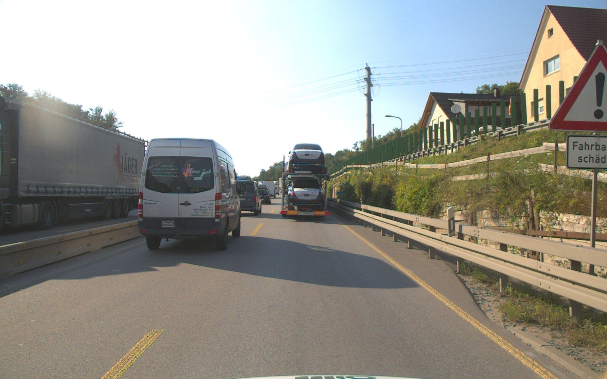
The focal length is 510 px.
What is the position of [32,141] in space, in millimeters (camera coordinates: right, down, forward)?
(-9022, -1408, 16688)

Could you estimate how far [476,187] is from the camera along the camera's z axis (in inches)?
573

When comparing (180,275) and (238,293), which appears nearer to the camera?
(238,293)

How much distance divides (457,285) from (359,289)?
177 centimetres

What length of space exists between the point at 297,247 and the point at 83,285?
677 cm

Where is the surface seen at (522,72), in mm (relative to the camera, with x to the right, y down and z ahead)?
(17856, -9036, 42569)

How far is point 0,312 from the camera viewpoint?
6242 mm

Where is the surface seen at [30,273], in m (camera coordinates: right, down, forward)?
(-4.97, 1.48, 9.12)

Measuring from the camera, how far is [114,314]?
624 cm

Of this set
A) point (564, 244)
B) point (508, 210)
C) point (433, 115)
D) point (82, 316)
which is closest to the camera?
point (82, 316)

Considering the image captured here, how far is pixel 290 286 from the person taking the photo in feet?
27.0

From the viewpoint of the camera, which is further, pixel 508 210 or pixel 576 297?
pixel 508 210

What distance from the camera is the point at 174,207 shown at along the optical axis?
1112 cm

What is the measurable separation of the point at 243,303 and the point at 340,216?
23466 millimetres

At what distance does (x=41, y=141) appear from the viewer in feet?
56.5

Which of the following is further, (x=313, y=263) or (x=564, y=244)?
(x=313, y=263)

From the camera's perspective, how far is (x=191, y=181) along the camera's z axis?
11146 millimetres

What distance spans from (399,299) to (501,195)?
5.66 m

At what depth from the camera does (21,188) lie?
52.8 ft

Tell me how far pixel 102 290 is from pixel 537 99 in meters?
40.6

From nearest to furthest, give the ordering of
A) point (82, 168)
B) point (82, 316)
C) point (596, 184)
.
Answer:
point (82, 316)
point (596, 184)
point (82, 168)

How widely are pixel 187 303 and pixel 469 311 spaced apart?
3710 mm

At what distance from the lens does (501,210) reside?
1190 cm
